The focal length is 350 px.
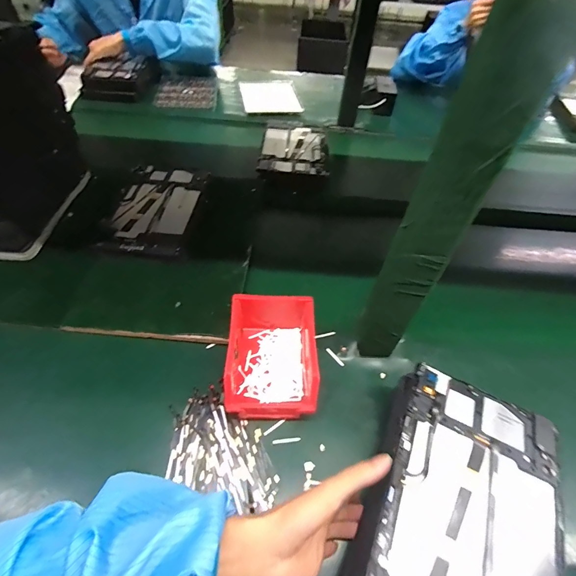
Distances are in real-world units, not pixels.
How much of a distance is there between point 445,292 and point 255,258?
33.8 cm

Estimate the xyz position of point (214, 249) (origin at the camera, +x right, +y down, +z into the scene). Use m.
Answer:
(-0.127, -0.066, 0.598)

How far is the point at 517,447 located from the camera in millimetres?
346

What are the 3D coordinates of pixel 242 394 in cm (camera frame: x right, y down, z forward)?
(-5.8, 13.5, 44.4)

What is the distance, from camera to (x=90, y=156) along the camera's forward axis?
0.703 m

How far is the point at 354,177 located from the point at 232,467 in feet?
2.821

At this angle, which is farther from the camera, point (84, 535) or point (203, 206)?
point (203, 206)

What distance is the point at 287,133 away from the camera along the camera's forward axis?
0.855m

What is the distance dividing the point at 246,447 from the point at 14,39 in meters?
0.638

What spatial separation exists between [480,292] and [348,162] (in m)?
0.546

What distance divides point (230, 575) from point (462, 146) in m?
0.348

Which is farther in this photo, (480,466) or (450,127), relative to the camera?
(480,466)

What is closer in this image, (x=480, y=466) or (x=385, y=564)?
(x=385, y=564)

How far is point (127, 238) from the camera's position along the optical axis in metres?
0.559

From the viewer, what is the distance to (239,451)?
1.328 ft

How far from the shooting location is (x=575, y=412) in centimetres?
45.7

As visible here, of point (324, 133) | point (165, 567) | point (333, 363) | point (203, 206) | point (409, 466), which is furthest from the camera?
point (324, 133)

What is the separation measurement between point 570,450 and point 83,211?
845 millimetres

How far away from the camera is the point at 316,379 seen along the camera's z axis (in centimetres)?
39.5

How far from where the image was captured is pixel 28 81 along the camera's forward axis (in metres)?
0.525

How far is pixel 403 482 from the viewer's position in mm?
317

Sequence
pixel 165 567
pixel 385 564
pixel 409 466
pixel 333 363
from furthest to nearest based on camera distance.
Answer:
pixel 333 363 → pixel 409 466 → pixel 385 564 → pixel 165 567

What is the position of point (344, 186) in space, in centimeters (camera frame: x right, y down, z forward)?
(16.8, -30.6, 104.3)
